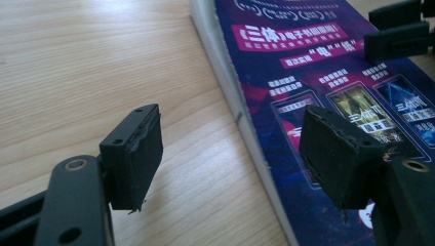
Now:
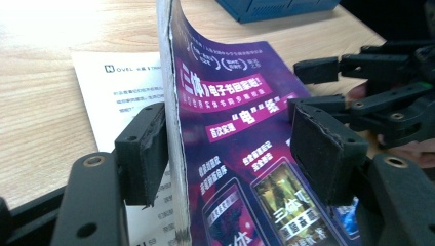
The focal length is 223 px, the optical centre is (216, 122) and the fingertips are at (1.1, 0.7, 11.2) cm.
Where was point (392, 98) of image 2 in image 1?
out of view
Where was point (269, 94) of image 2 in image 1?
[345, 38]
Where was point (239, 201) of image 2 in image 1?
[314, 104]
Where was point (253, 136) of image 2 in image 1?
[330, 65]
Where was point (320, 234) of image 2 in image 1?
[396, 137]
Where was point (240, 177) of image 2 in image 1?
[316, 90]
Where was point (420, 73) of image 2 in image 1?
out of view
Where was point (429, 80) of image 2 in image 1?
out of view
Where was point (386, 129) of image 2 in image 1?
out of view
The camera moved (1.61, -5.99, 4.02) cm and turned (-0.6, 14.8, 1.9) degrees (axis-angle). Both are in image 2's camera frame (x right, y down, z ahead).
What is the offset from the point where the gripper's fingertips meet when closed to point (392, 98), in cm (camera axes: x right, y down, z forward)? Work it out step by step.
In image 1: out of view, so can't triangulate
Estimated depth ≈ 13.9 cm
Right of the camera = (x − centre x) × depth ÷ focal length = (392 − 216) × 13.9 ÷ 223 = 11.0 cm
Down from the camera = (y − centre y) × depth ÷ focal length = (98 − 122) × 13.9 ÷ 223 = -1.5 cm
From the fingertips = (right, down, depth) − fingertips = (11.0, -1.5, 13.9) − (1.1, 0.7, 11.2) = (9.9, -2.2, 2.7) cm
Between the fingers? no
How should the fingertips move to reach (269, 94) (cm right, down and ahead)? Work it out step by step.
In image 1: (345, 38)
Lens distortion: small
Corrected for the turn = (345, 38) rotated by (0.6, -14.8, -1.9) degrees = (275, 41)
Disparity in y = 41 − 94 = -53 px
Pixels from centre = 41 − 122 = -81 px
Depth = (focal length × move down − pixels from centre × move ahead) ÷ disparity = (223 × (-5.99) − (-81) × 4.02) ÷ (-53) = (-1335.77 − (-325.62)) ÷ (-53) = -1010.15 ÷ (-53) = 19.1 cm
Right of the camera = (x − centre x) × depth ÷ focal length = (269 − 216) × 19.1 ÷ 223 = 4.5 cm
Down from the camera = (y − centre y) × depth ÷ focal length = (94 − 122) × 19.1 ÷ 223 = -2.4 cm
From the fingertips = (right, down, depth) − fingertips = (4.5, -2.4, 19.1) − (1.1, 0.7, 11.2) = (3.4, -3.1, 7.9) cm
Between the fingers? no
